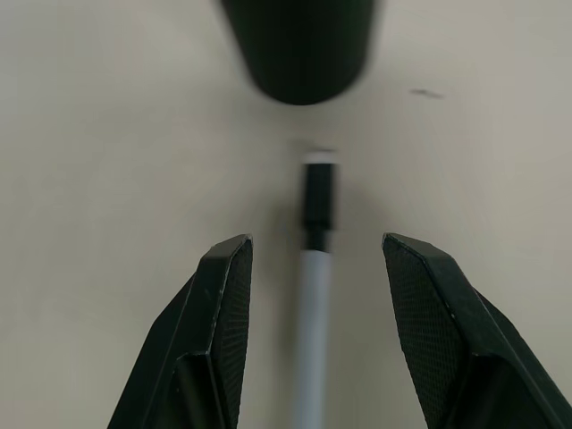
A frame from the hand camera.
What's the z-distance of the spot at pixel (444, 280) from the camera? The camera is 70 millimetres from the spot at pixel (444, 280).
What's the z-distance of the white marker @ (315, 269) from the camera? The camera is 121 millimetres from the white marker @ (315, 269).
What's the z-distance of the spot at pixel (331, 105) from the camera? The camera is 156 millimetres from the spot at pixel (331, 105).
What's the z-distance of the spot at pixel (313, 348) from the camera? The camera is 109 millimetres from the spot at pixel (313, 348).
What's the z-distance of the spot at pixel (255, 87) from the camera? The camera is 163 millimetres from the spot at pixel (255, 87).
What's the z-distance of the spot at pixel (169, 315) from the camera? The camera is 68 millimetres from the spot at pixel (169, 315).
